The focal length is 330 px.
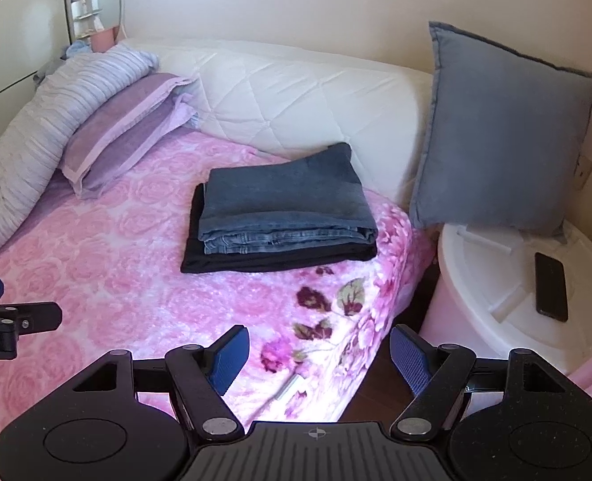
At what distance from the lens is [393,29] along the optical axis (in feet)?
2.436

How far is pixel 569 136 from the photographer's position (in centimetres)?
54.8

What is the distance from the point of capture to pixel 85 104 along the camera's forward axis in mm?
793

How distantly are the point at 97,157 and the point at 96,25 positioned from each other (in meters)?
1.306

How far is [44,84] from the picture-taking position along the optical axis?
89.6 cm

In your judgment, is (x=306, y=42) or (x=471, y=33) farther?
(x=306, y=42)

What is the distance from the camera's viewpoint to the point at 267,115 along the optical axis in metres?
0.855

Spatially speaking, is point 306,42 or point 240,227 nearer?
point 240,227

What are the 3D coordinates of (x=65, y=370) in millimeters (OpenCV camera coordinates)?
(-400, 218, 438)

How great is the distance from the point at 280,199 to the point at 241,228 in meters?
0.110

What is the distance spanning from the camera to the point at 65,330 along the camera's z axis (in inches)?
19.68

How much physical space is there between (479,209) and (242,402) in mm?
627

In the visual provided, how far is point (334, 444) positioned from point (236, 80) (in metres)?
0.980

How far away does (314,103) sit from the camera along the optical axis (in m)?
0.780

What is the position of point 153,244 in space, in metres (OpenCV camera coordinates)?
(-0.307, 0.007, 0.670)

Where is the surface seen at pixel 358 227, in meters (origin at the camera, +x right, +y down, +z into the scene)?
(0.117, -0.025, 0.616)

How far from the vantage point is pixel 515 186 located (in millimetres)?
630

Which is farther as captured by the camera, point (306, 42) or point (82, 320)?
point (306, 42)

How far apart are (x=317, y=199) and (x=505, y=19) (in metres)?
0.673

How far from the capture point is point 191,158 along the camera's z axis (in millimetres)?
901

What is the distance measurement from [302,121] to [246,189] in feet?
0.837
